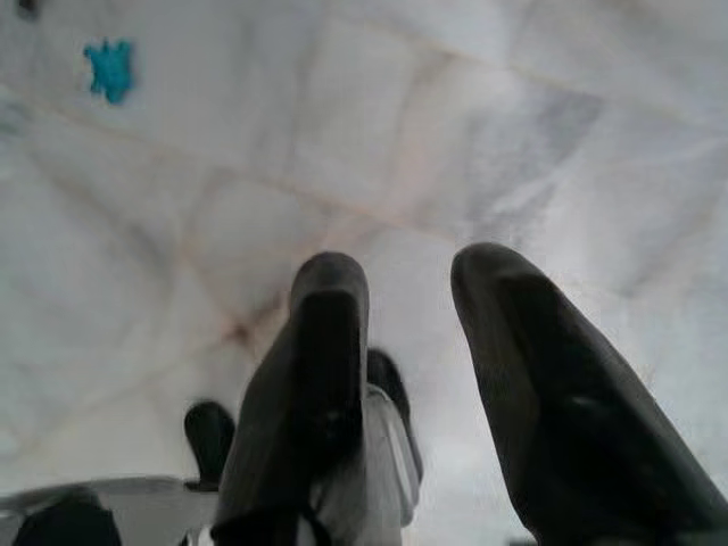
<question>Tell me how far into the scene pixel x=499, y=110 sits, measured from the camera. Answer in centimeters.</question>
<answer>63.7</answer>
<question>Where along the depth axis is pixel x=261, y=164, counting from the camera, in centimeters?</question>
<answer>66.5</answer>
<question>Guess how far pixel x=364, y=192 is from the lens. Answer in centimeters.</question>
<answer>64.9</answer>
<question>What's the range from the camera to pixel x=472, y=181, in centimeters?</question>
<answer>63.6</answer>
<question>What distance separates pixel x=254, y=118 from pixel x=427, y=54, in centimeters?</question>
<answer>26.5</answer>
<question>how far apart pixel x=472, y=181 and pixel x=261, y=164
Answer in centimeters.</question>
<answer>30.2</answer>
